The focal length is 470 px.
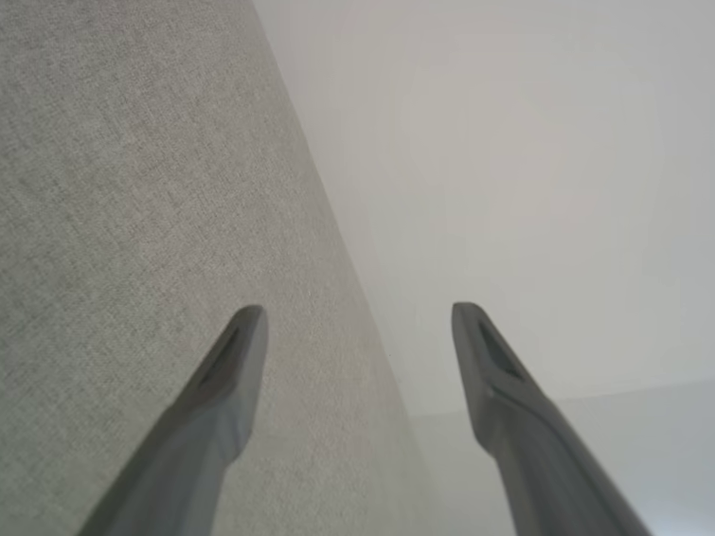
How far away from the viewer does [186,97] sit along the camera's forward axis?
0.21 m

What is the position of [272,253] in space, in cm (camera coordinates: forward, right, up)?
(26.3, -4.8, 0.9)

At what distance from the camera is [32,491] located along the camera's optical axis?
129mm

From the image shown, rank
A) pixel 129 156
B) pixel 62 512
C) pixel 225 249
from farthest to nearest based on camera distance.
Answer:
pixel 225 249 > pixel 129 156 > pixel 62 512

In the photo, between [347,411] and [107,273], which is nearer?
[107,273]

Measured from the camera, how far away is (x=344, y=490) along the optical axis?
0.29m

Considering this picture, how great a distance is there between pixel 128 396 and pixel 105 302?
0.03m

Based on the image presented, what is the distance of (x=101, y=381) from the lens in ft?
0.50

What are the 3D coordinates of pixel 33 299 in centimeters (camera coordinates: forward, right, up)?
(13.5, -9.4, -0.9)

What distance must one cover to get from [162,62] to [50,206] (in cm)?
9.4

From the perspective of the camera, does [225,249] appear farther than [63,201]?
Yes

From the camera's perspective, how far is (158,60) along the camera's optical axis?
0.20 metres

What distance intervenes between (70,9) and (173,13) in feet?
0.22

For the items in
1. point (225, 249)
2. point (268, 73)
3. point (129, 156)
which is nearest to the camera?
point (129, 156)

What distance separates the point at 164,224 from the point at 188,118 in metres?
0.06

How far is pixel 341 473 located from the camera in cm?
29.1

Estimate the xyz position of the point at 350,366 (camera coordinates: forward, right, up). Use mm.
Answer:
(342, -5, -71)

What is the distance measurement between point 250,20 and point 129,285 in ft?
0.74

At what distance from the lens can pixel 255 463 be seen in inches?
8.46

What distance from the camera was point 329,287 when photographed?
331 millimetres

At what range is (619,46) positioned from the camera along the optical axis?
17.23 inches

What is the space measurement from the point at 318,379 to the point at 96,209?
169 millimetres

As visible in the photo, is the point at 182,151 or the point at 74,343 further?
the point at 182,151
